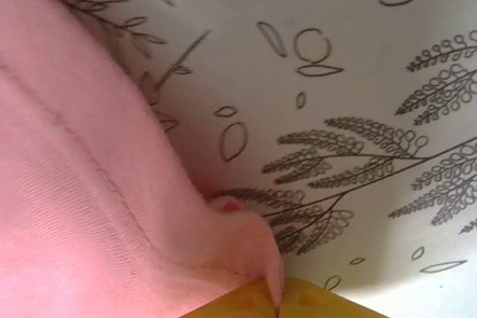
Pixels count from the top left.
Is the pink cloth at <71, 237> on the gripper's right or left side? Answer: left
